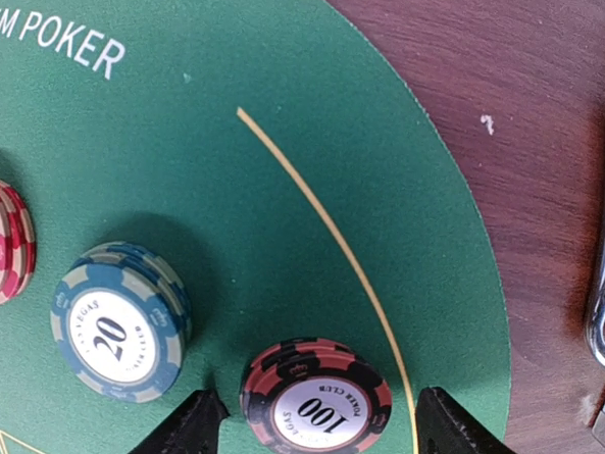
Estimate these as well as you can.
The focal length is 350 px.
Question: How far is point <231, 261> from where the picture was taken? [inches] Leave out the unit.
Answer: 3.5

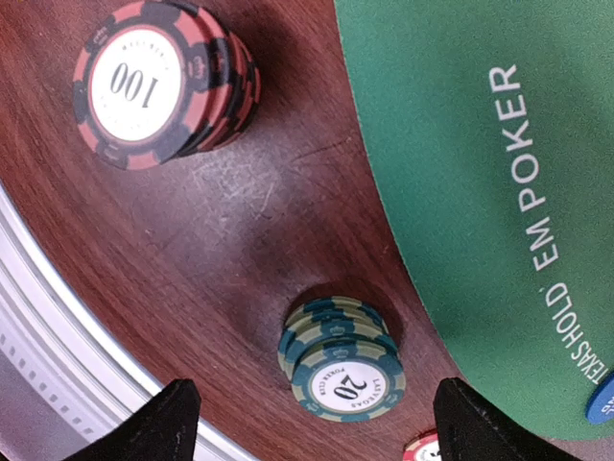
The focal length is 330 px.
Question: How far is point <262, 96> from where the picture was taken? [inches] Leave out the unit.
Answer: 3.6

